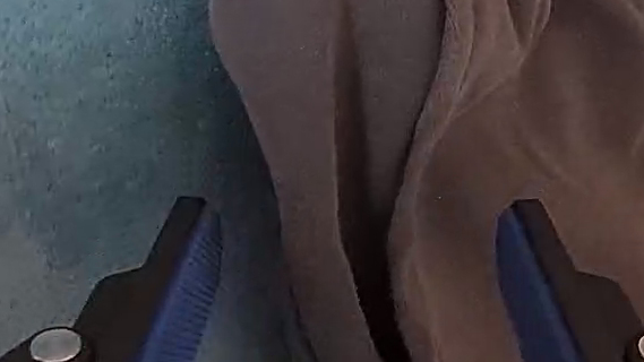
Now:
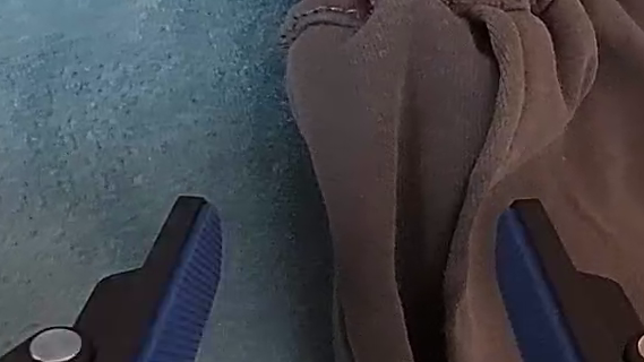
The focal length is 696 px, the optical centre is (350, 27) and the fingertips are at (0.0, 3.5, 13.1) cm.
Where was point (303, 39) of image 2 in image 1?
out of view
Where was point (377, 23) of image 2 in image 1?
out of view
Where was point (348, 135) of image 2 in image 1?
[279, 79]
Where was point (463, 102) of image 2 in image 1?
[406, 38]
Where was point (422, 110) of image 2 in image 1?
[360, 48]
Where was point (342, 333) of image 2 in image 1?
[291, 301]
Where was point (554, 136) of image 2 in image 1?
[506, 76]
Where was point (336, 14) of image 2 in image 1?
out of view
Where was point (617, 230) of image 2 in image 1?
[576, 179]
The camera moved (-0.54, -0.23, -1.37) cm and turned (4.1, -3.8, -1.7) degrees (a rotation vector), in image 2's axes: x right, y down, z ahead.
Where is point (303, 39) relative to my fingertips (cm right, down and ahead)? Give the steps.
In image 1: out of view, so can't triangulate
Depth ≈ 15.0 cm
Right of the camera = (x − centre x) × depth ÷ focal length = (303 − 350) × 15.0 ÷ 696 = -1.0 cm
Down from the camera = (y − centre y) × depth ÷ focal length = (39 − 27) × 15.0 ÷ 696 = 0.3 cm
From the fingertips = (right, down, depth) − fingertips = (-1.0, 0.3, 15.0) − (0.0, 3.5, 13.1) = (-1.0, -3.2, 1.9) cm
Between the fingers? no
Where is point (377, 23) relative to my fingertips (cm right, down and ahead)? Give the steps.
In image 1: out of view, so can't triangulate
Depth ≈ 14.8 cm
Right of the camera = (x − centre x) × depth ÷ focal length = (377 − 350) × 14.8 ÷ 696 = 0.6 cm
Down from the camera = (y − centre y) × depth ÷ focal length = (23 − 27) × 14.8 ÷ 696 = -0.1 cm
From the fingertips = (right, down, depth) − fingertips = (0.6, -0.1, 14.8) − (0.0, 3.5, 13.1) = (0.6, -3.6, 1.7) cm
Between the fingers? no
